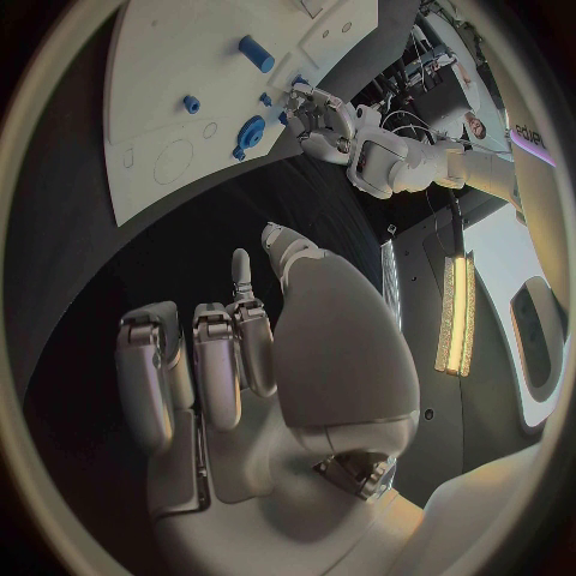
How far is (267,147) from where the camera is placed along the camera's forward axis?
364 mm

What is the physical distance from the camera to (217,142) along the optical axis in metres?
0.209

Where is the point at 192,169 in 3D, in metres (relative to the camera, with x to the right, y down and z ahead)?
(-0.146, -0.153, 0.211)

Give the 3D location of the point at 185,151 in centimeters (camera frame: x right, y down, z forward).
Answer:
(-13.4, -14.9, 16.8)

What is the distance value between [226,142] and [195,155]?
0.065 m

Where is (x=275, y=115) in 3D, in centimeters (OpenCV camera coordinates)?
(-1.6, -28.6, 26.4)

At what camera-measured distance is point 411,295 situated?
5.347ft

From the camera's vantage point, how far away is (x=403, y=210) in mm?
2276

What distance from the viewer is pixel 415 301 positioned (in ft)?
5.012

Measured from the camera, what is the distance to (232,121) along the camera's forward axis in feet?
0.637

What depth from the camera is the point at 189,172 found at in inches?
8.20

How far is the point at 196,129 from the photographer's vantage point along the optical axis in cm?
15.3

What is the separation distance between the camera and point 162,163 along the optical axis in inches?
5.88

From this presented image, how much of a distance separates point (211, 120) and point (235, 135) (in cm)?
7.7
